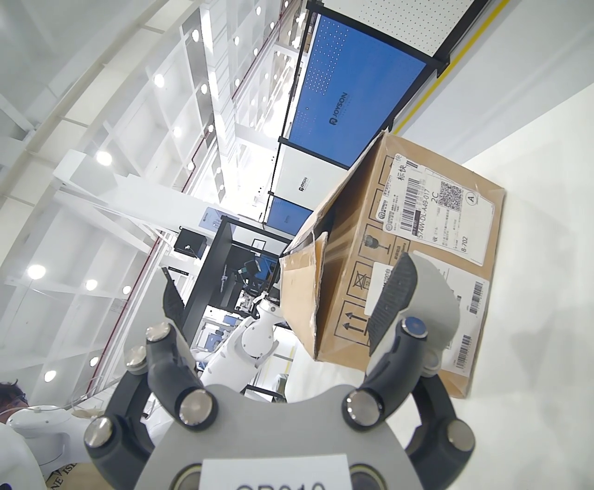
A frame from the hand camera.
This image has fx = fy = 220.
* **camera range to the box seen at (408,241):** 22.0cm.
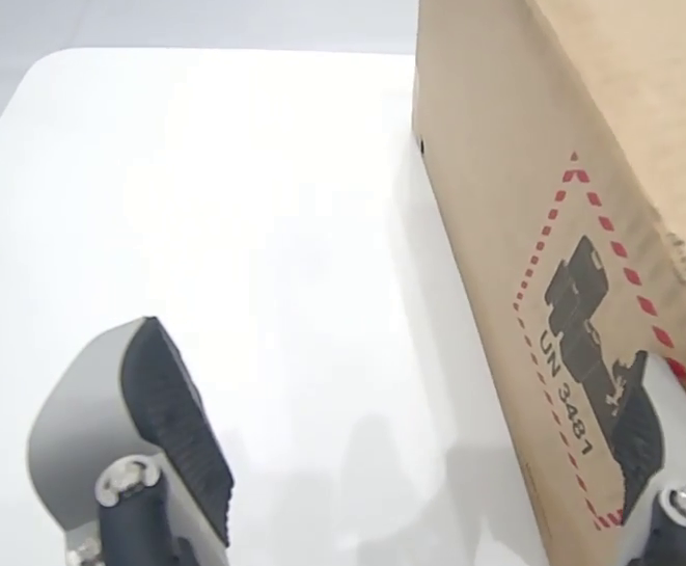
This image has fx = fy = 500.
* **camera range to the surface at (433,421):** 24.6cm.
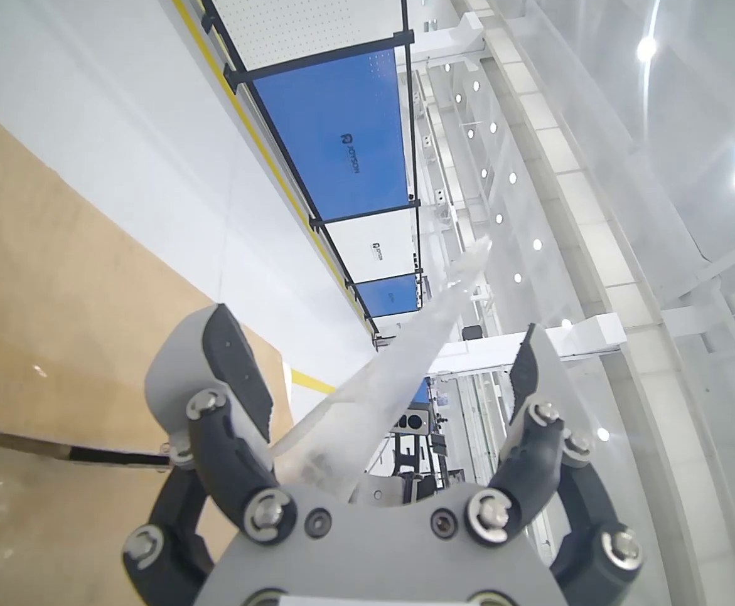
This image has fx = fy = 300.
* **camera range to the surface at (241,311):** 166.1cm.
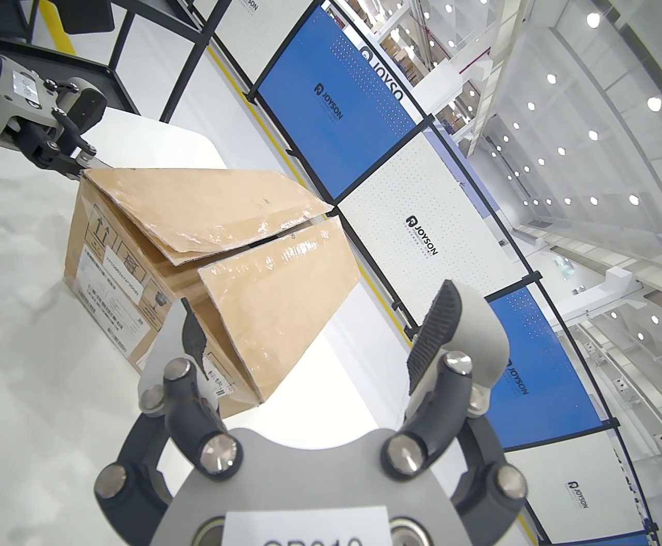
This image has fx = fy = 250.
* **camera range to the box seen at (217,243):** 21.6cm.
